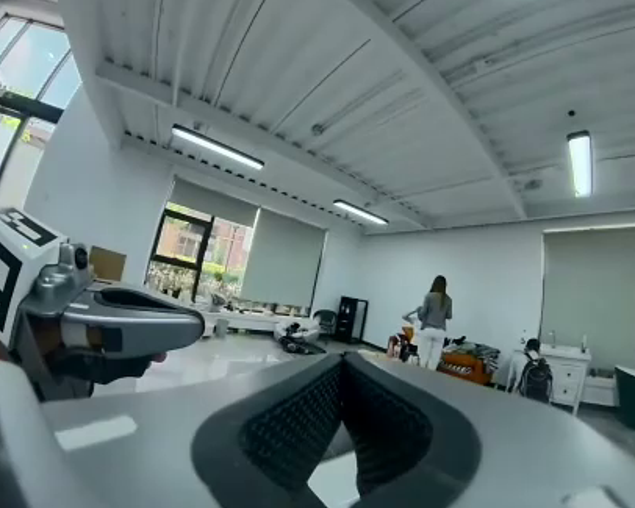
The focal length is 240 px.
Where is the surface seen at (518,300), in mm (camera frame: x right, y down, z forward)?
(3135, 796, 2937)

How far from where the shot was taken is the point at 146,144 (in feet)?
11.557

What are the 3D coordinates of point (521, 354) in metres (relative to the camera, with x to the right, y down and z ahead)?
(2.590, 1.358, 2.295)

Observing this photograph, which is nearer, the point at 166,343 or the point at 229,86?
the point at 166,343

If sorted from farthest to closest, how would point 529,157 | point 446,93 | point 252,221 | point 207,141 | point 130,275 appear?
point 252,221, point 130,275, point 207,141, point 529,157, point 446,93

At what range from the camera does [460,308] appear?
370.1 centimetres

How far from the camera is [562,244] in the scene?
2.514 m

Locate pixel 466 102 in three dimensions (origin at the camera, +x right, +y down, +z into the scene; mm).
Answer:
(1231, -1281, 1524)

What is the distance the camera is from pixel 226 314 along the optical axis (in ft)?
14.355

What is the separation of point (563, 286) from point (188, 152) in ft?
21.240

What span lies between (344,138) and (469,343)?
364.5 centimetres

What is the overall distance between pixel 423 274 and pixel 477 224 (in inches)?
57.90

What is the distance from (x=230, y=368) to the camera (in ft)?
9.569

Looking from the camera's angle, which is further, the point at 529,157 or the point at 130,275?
the point at 130,275

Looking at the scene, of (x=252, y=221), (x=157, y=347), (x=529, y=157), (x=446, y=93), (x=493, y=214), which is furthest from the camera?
(x=252, y=221)

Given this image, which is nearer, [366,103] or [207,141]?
[366,103]

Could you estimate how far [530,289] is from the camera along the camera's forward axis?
2.811 m

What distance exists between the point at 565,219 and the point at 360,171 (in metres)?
3.375

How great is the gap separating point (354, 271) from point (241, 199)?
3182 mm

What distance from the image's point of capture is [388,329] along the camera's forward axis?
4.857 metres

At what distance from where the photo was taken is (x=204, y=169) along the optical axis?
4.109 metres

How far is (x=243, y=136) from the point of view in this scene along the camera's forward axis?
256.1 cm

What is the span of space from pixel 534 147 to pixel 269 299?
5.190 metres
